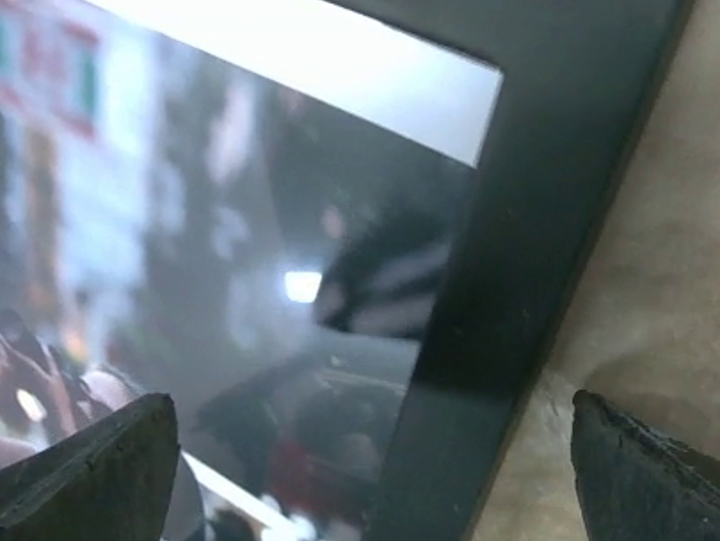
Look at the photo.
Of the two, the point at column 137, row 48 and the point at column 427, row 64, which one is farther back? the point at column 137, row 48
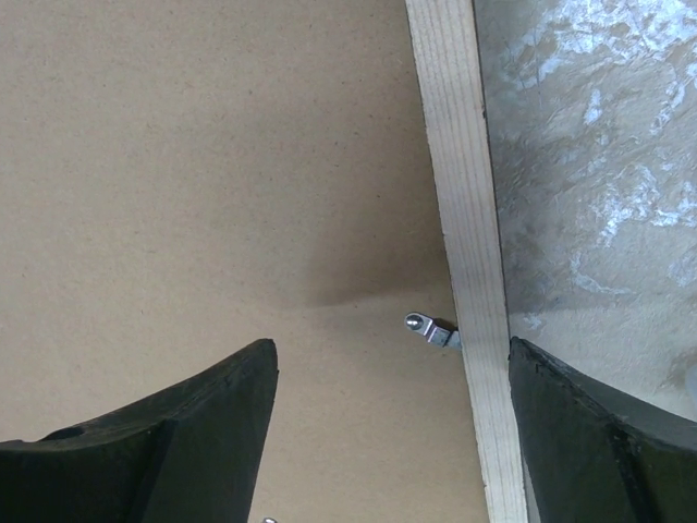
Of the two, the point at column 50, row 262 and the point at column 567, row 78, which one is farther back? the point at column 50, row 262
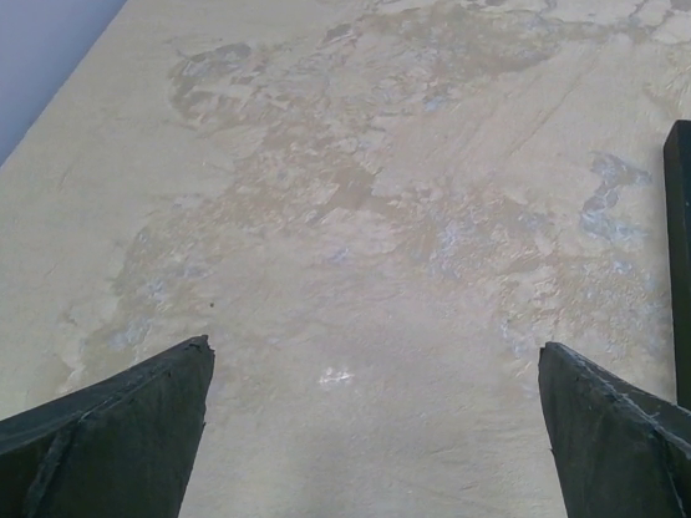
Of the two, the point at column 14, row 85 and the point at column 289, row 318, which one is farther back? the point at column 14, row 85
